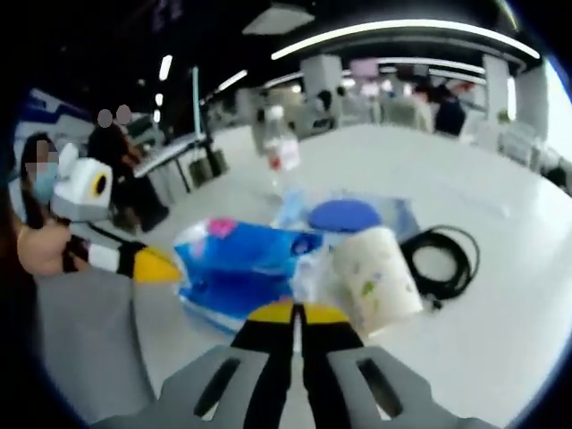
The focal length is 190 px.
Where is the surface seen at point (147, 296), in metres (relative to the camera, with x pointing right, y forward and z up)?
(-0.231, 0.215, -0.124)

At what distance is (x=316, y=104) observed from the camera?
8.532ft

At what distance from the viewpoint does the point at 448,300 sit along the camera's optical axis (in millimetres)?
140

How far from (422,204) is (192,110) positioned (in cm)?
66.2

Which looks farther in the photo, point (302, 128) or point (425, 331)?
point (302, 128)

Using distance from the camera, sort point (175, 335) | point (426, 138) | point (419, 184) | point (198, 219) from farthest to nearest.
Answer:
point (426, 138) > point (198, 219) > point (419, 184) > point (175, 335)

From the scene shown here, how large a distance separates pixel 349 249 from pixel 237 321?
0.377 feet

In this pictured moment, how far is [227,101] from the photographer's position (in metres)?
4.06

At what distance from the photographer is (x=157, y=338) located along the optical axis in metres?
0.16

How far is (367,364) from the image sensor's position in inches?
1.86

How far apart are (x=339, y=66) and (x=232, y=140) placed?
4.02 meters

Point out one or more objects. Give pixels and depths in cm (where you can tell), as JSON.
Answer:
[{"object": "patterned paper roll", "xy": [375, 279], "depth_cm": 13.0}, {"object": "coiled black cable", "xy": [440, 259]}]

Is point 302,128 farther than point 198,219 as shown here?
Yes

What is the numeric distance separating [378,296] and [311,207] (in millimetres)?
209

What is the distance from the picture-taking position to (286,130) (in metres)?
0.31

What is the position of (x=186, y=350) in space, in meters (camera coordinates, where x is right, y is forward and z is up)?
(-0.120, 0.147, -0.148)

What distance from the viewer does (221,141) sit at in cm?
164.3

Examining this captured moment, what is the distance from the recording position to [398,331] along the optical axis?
13.7 centimetres
